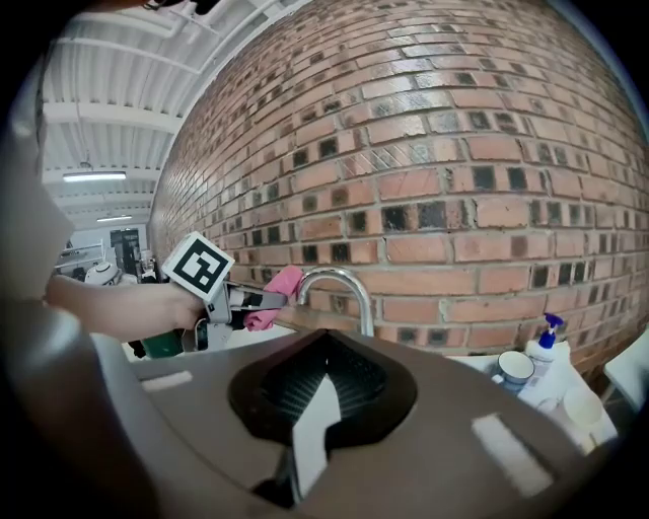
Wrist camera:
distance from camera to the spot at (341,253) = 0.330 m
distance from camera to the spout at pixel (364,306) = 0.240 m
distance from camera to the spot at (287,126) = 0.344 m
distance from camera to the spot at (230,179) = 0.492 m
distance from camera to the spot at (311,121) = 0.309 m
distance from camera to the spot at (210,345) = 0.167 m
